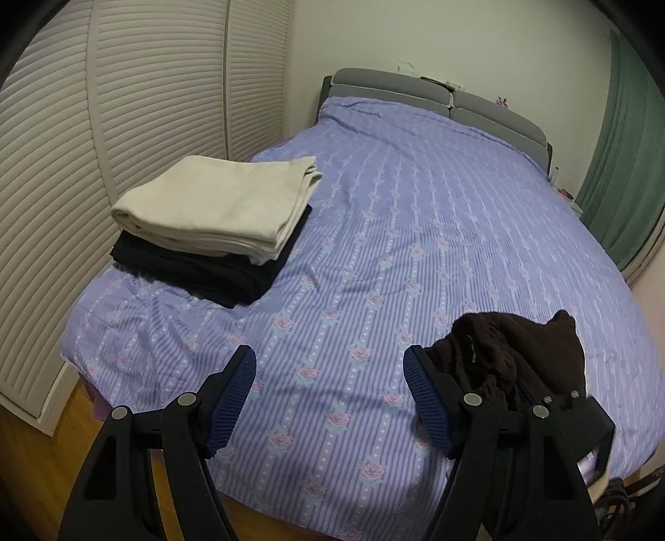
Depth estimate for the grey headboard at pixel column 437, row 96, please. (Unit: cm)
138.7 centimetres.
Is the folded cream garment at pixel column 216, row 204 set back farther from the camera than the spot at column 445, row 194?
No.
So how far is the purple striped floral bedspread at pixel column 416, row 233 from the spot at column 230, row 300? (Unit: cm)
35.2 centimetres.
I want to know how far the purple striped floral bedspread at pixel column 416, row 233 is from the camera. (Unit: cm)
46.4 centimetres.
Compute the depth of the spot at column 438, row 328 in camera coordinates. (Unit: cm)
32.2 centimetres.
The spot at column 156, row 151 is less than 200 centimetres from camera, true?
Yes.
